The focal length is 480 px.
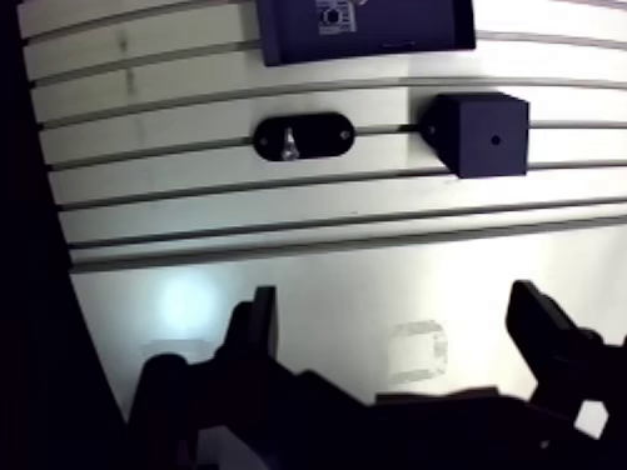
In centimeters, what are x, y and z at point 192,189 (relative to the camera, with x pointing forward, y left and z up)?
(51.6, 13.3, 5.0)

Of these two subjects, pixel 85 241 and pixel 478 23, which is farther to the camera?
pixel 85 241

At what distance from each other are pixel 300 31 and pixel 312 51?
0.076ft

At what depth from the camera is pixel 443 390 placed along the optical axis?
25.08 inches

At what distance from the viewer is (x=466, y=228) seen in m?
0.544

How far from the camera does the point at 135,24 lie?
0.434 meters

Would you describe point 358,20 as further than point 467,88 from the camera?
No

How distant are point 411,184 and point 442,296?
15.0 cm

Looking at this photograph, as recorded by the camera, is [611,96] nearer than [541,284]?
Yes

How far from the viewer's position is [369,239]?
54.4 centimetres

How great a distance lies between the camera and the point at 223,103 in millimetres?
474

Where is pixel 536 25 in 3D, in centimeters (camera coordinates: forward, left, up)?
(44.8, -24.3, 23.0)

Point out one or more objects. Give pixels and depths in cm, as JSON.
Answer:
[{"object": "dark blue block", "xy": [479, 130], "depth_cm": 42.6}, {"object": "black oval holder", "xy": [303, 136], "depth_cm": 47.7}, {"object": "dark blue tray", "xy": [421, 33], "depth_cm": 44.6}]

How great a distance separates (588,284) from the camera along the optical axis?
0.574 m

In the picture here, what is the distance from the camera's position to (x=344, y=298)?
563 mm

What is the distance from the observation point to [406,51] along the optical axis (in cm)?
43.5

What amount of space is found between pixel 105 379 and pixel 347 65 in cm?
50.8

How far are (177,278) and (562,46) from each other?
1.692 feet
